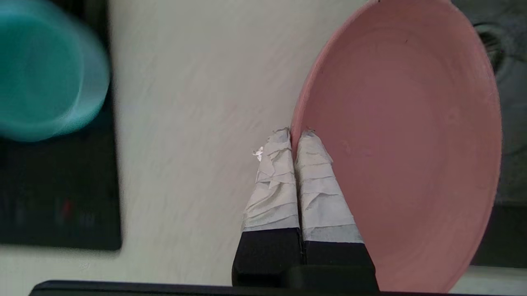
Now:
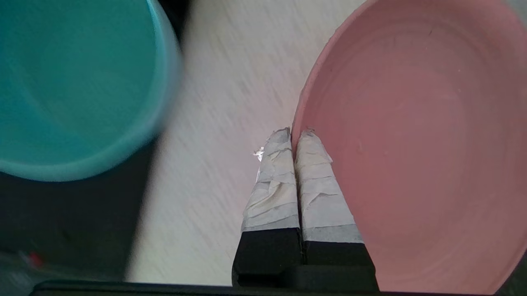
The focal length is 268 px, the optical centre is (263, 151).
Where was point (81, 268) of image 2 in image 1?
[86, 208]
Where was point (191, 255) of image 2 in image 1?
[149, 185]
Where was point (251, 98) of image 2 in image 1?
[155, 72]
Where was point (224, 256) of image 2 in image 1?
[170, 182]
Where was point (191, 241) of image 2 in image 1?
[146, 176]
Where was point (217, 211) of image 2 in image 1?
[157, 152]
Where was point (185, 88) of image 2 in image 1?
[114, 78]
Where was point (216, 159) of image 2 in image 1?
[146, 118]
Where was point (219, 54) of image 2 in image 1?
[128, 51]
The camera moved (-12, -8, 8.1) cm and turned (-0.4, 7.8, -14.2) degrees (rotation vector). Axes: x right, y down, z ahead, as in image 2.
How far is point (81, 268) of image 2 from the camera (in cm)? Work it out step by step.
In image 1: (86, 208)
Lens distortion: small
Without the rotation = (86, 208) rotated by (0.4, -7.8, 14.2) degrees = (19, 157)
Disparity in y = 157 − 268 = -111 px
Pixels from centre = 157 − 151 = 6 px
Depth = (focal length × move down − pixels from centre × move ahead) ÷ disparity = (268 × (-8) − 6 × 8.1) ÷ (-111) = (-2144 − 48.6) ÷ (-111) = -2192.6 ÷ (-111) = 19.8 cm
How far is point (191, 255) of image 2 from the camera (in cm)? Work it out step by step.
In image 1: (149, 185)
Lens distortion: small
Without the rotation = (149, 185) rotated by (0.4, -7.8, 14.2) degrees = (98, 150)
Disparity in y = 150 − 255 = -105 px
Pixels from centre = 150 − 151 = -1 px
Depth = (focal length × move down − pixels from centre × move ahead) ÷ disparity = (268 × (-8) − (-1) × 8.1) ÷ (-105) = (-2144 − (-8.1)) ÷ (-105) = -2135.9 ÷ (-105) = 20.3 cm
